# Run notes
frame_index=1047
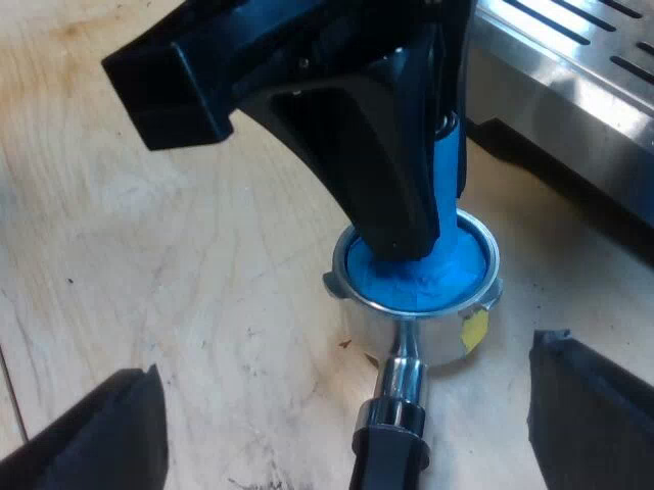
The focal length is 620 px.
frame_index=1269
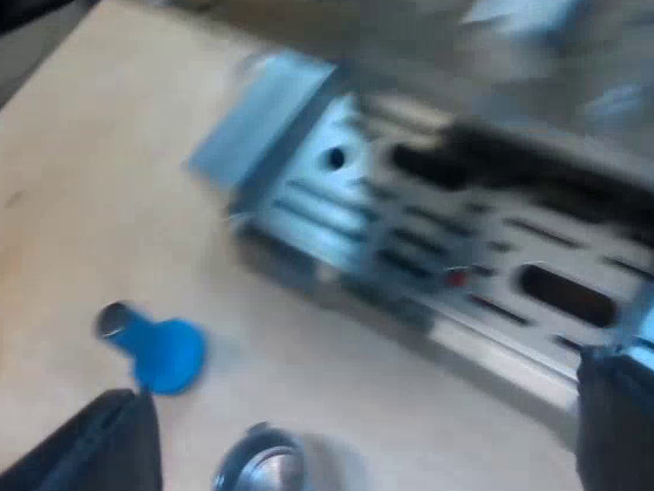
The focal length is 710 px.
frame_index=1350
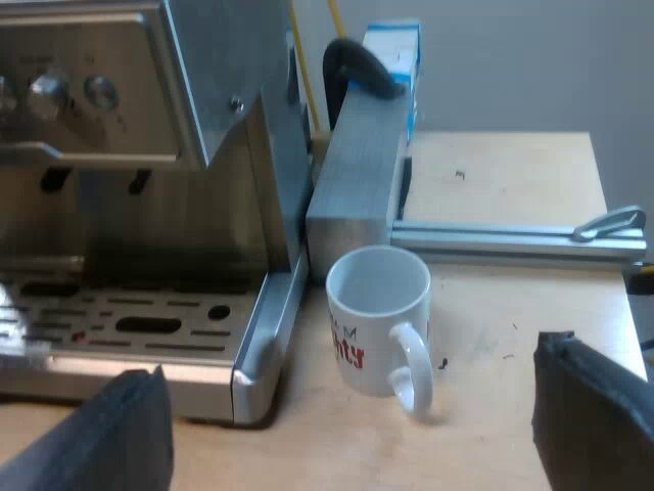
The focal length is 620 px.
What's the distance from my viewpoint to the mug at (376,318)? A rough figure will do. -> 46 centimetres.
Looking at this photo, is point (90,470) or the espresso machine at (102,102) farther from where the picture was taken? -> The espresso machine at (102,102).
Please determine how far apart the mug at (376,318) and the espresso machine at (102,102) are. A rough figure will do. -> 23 centimetres.
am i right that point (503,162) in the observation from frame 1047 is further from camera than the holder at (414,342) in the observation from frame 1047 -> Yes.
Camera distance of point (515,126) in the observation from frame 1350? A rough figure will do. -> 145 centimetres.
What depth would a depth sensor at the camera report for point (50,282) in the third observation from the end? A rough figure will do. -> 29 centimetres.
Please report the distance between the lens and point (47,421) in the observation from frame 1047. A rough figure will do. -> 25 centimetres.
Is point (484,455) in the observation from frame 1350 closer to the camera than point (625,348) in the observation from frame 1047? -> No.
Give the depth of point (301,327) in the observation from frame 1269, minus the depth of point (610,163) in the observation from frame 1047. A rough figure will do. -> 21 centimetres.
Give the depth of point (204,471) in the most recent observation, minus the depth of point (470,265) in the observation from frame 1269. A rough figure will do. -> 10 centimetres.
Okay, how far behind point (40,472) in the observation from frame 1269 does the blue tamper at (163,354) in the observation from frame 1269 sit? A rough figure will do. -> 39 centimetres.
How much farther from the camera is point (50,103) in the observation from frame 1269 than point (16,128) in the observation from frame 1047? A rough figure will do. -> 29 centimetres.
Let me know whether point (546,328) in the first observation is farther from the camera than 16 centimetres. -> Yes.
